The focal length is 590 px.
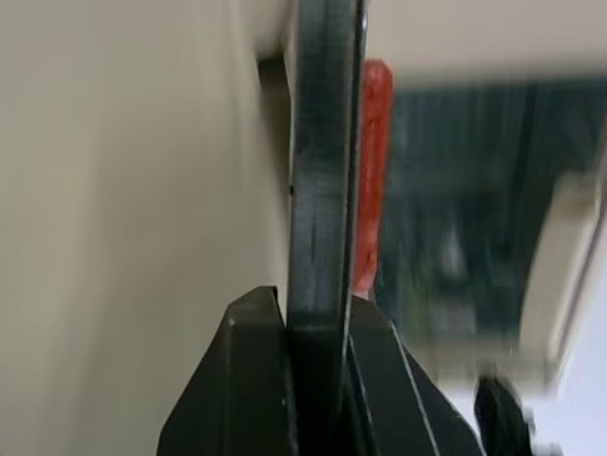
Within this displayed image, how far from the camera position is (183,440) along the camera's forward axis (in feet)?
0.201

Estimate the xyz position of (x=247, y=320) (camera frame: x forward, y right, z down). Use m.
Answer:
(0.073, -0.007, 0.012)

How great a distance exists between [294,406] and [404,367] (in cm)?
1.5

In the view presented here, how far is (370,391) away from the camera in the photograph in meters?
0.064

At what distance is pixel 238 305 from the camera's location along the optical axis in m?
0.081

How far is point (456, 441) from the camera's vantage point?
6.3 centimetres

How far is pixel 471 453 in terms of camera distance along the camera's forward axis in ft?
0.206

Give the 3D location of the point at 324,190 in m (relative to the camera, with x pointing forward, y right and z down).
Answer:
(0.064, 0.002, -0.004)

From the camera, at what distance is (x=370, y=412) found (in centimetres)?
6.1

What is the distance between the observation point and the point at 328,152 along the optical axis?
6.3 cm

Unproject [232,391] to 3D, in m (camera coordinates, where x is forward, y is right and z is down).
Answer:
(0.062, -0.008, 0.018)

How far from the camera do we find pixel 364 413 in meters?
0.062

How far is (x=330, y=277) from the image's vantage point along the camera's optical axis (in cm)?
6.5

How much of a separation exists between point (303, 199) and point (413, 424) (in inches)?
1.04
